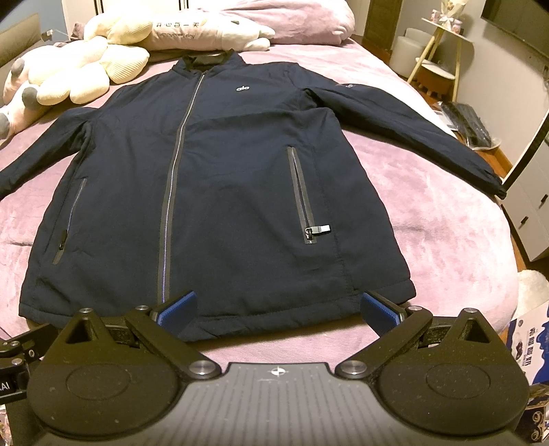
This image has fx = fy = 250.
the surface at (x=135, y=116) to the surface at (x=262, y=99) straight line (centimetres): 27
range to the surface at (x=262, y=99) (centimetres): 44
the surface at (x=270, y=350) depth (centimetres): 24
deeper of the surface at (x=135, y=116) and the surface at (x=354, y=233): surface at (x=135, y=116)
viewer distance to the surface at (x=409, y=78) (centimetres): 168
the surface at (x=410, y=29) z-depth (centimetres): 167
